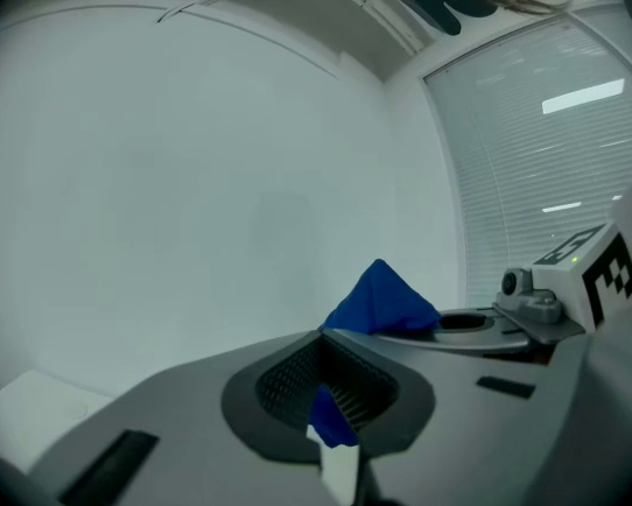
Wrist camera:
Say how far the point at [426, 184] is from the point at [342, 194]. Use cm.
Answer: 39.1 centimeters or so.
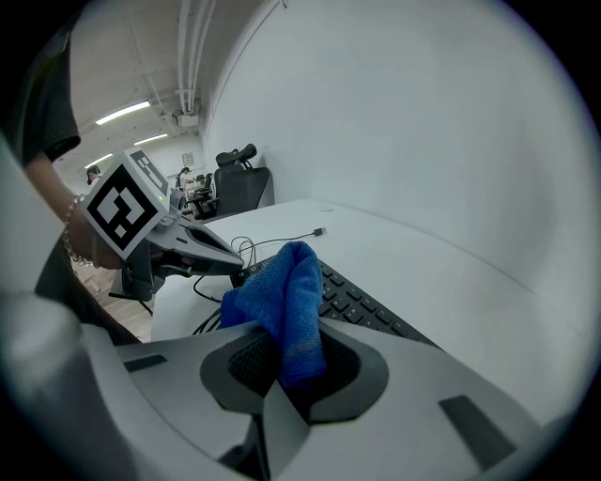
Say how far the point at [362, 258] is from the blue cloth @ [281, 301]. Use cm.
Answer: 21.1 centimeters or so.
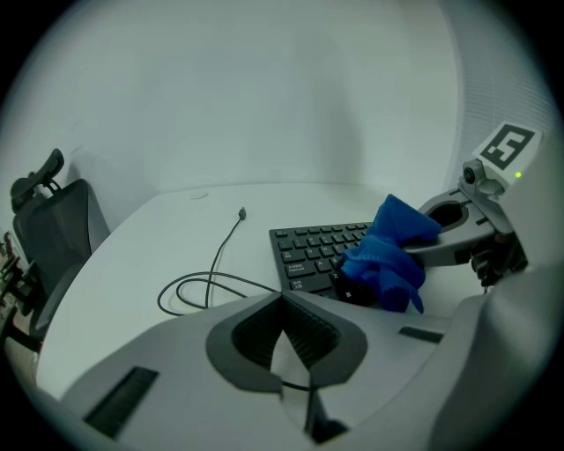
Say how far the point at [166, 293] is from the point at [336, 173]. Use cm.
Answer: 61.1 centimeters or so.
